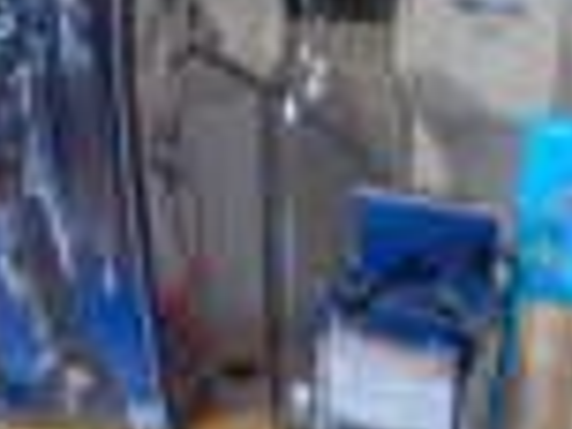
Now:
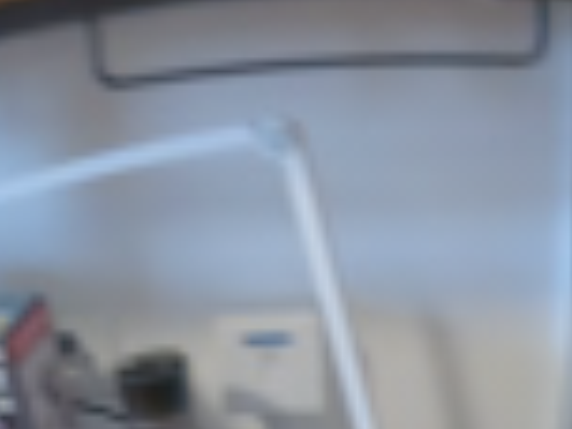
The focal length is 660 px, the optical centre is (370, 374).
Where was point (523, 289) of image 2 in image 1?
out of view
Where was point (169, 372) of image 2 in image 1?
out of view
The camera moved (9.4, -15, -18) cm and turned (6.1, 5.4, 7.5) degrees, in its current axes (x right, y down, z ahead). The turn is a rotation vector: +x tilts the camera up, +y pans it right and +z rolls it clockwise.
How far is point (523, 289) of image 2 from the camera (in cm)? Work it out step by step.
Same point in image 1: out of view, so can't triangulate
Estimated depth ≈ 60.1 cm
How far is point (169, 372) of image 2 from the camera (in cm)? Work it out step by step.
Same point in image 1: out of view, so can't triangulate
Estimated depth ≈ 44.3 cm
